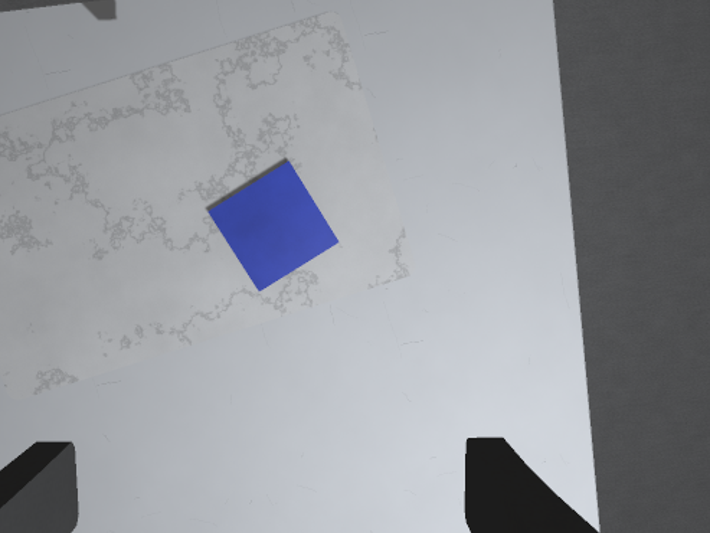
The camera is separated from the tile @ (274,226) by 355 mm.
The estimated depth of the point at (311,45) from the camera is 346 mm.
By my estimate, the point at (6,224) is 339 mm from the camera.
Measured from the camera, the closer of the point at (694,25) and the point at (414,448) is the point at (414,448).
